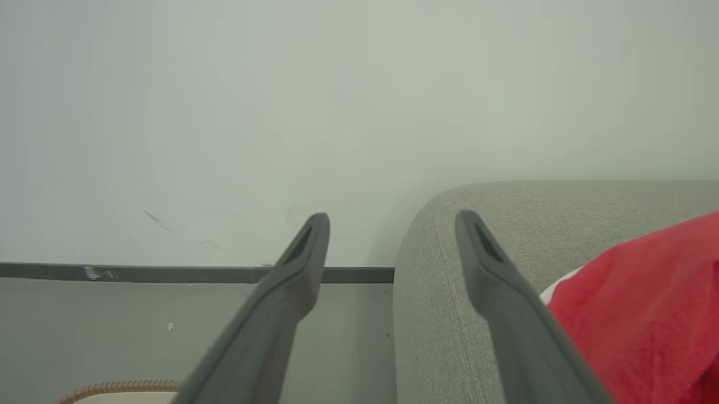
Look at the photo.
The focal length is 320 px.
I'd like to know how much farther the surface at (322,323) is than the grey seat at (440,314) from where the camera is. Answer in millimeters.
by 354mm
which of the surface at (128,41) and the dark skirting strip at (156,274) does the camera see from farther away
The dark skirting strip at (156,274) is farther.
Determine whether the surface at (422,68) is positioned at a distance of less than 300mm from the camera. (yes/no)
no
